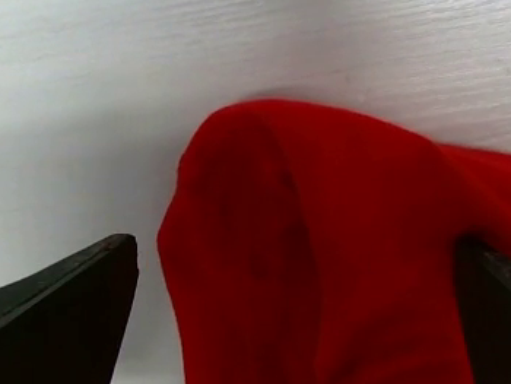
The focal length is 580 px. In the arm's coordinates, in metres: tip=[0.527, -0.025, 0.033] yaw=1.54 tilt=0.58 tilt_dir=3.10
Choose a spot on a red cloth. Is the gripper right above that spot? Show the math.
Red cloth: pixel (316, 218)
Going straight down, the gripper lands at: (293, 242)
Error right in the picture ≈ 0.006 m
Error up in the picture ≈ 0.009 m
Picture right, in the arm's axes = (cos(yaw), sin(yaw)) = (cos(1.54), sin(1.54)) = (0.031, 1.000)
Picture up, in the arm's axes = (-sin(yaw), cos(yaw)) = (-1.000, 0.031)
Move = error right × picture right + error up × picture up = 0.006 × (0.031, 1.000) + 0.009 × (-1.000, 0.031) = (-0.009, 0.006) m
Target = tip + move = (0.527, -0.025) + (-0.009, 0.006) = (0.518, -0.019) m
Distance to move = √((-0.009)² + 0.006²) = 0.011 m
Lined up (within 0.02 m)? 0.011 < 0.02, so yes
